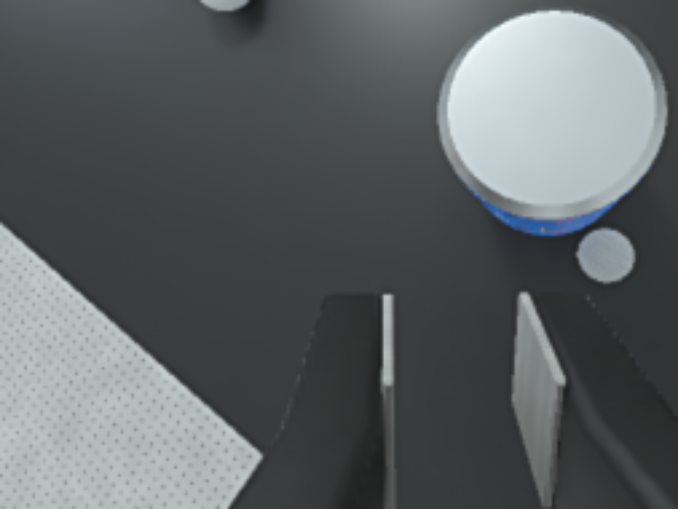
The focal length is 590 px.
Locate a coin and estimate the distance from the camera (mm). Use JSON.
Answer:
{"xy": [606, 255], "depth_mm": 276}

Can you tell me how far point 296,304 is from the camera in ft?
1.087

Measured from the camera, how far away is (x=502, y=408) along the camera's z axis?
11.56 inches

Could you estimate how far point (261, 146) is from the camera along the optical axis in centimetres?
34.1

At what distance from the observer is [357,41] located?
0.322m

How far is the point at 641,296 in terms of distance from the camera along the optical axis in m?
0.272

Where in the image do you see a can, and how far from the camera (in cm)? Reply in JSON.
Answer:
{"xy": [553, 116], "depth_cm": 18.3}

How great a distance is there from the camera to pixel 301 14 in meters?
0.334
